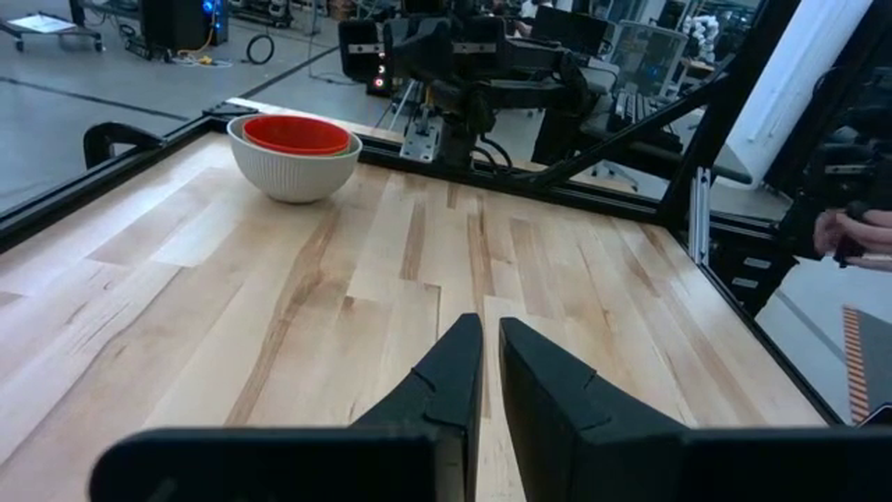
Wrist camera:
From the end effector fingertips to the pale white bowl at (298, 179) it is 426 mm.
